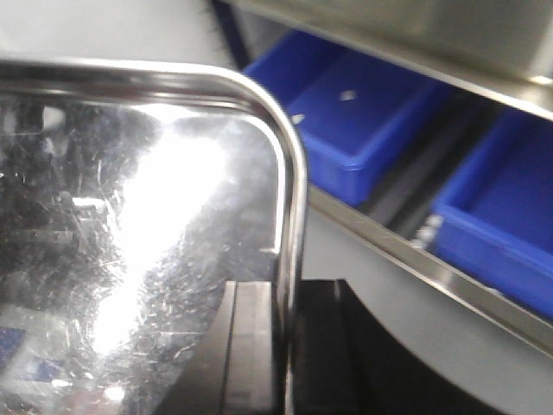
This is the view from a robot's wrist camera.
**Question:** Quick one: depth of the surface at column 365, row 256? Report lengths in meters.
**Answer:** 0.991

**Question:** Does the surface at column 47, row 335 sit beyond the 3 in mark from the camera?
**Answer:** Yes

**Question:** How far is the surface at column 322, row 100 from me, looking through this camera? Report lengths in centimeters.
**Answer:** 100.5

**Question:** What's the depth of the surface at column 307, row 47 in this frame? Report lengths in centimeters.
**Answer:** 102.3

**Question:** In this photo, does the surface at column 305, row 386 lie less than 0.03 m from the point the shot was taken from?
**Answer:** No

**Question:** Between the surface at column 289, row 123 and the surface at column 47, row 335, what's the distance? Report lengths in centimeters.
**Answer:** 12.1

